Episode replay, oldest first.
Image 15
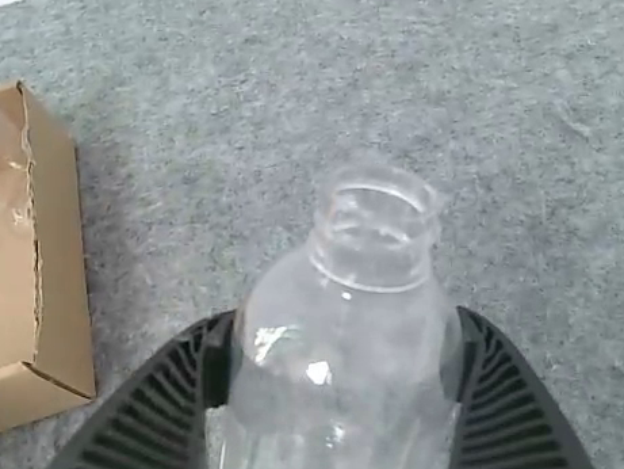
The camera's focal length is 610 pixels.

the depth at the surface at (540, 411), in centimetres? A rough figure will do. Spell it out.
Ten centimetres.
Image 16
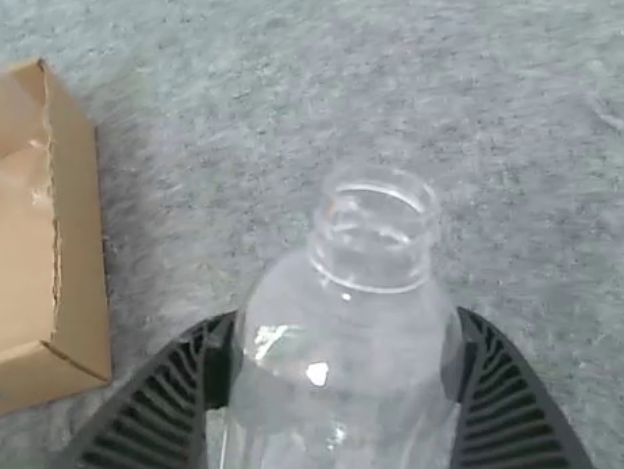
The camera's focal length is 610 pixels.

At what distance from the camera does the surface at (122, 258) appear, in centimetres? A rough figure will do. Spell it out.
Thirty-two centimetres.
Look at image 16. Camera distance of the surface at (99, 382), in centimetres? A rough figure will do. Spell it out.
Twenty-seven centimetres.
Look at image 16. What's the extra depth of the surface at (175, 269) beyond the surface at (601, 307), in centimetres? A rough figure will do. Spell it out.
Five centimetres.
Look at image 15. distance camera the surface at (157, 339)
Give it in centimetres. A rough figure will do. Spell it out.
Twenty-nine centimetres.
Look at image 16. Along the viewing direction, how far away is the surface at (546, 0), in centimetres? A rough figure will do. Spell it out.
Thirty-five centimetres.
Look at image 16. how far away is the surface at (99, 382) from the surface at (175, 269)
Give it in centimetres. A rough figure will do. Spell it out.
Six centimetres.
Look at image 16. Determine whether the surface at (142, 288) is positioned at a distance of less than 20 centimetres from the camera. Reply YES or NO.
NO.
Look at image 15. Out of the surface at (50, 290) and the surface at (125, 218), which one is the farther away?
The surface at (125, 218).
